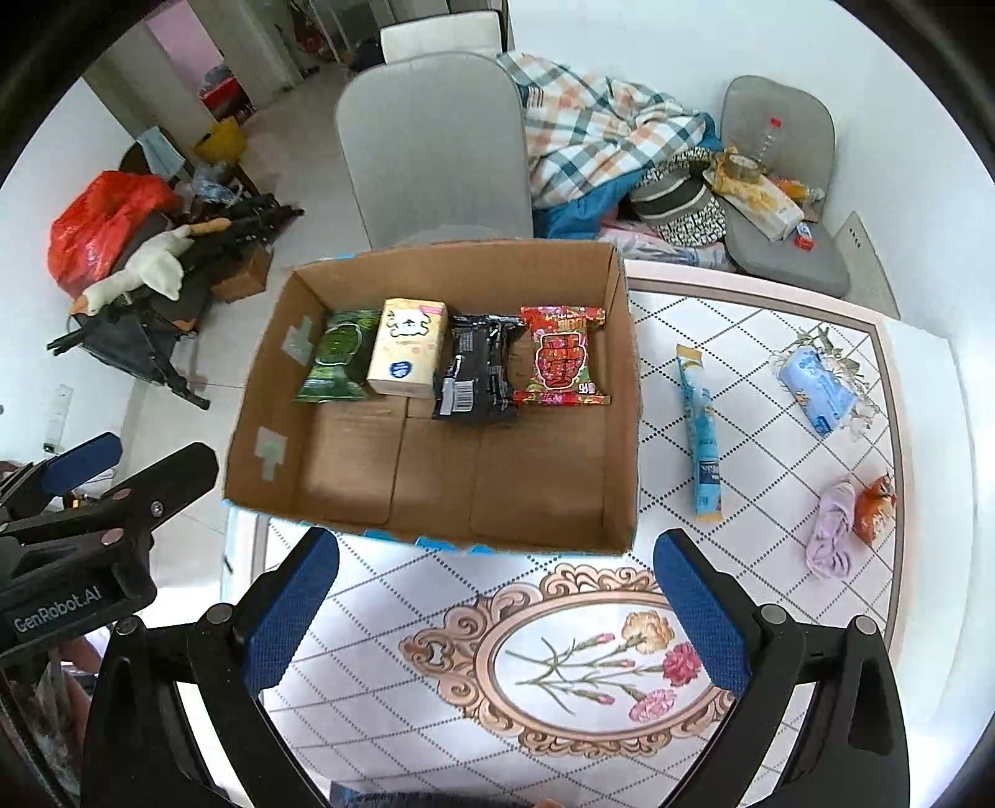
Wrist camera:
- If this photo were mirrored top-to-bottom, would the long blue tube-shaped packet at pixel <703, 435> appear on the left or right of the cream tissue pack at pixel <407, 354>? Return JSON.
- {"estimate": "right"}
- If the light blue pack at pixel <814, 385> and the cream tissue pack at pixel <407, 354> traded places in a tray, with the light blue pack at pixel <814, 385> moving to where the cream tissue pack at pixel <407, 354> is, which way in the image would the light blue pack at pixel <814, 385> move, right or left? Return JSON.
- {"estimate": "left"}
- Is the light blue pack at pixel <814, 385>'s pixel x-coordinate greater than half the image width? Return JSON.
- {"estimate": "yes"}
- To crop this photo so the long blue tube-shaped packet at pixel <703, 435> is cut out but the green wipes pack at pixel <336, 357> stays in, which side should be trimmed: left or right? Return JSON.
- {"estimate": "right"}
